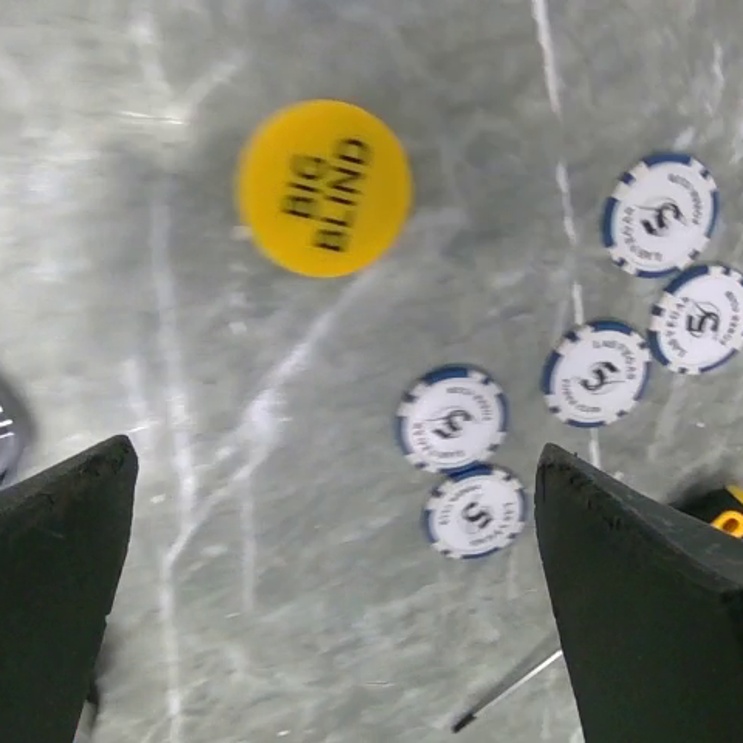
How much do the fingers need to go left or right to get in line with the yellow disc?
Left 0.6 cm
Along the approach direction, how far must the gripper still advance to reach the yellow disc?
8.3 cm
